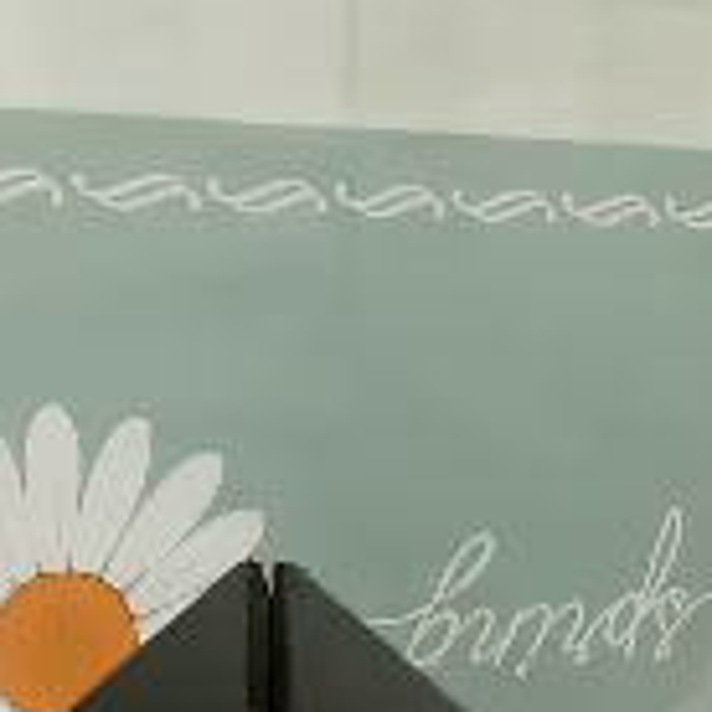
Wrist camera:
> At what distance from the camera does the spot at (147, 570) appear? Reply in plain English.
The spot at (147, 570) has a depth from the camera of 312 mm.
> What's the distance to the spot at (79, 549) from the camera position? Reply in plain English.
The picture puts the spot at (79, 549) at a depth of 305 mm.
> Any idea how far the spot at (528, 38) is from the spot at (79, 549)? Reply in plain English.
From the spot at (528, 38) to the spot at (79, 549) it is 187 mm.
